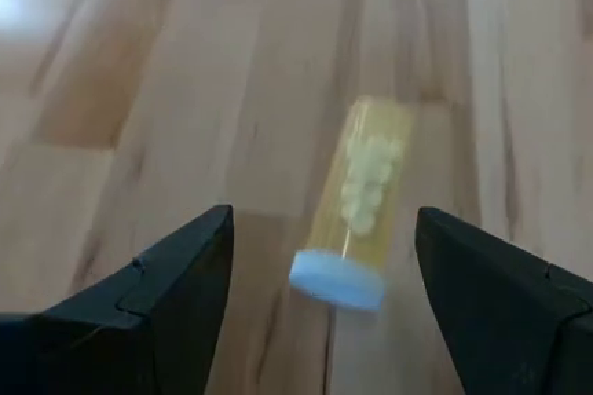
Shift needed to aim at the white cap, excluding any forward motion (millimeters)? Leave out the unit. Count right and up as positive.
Answer:
[1, -17]
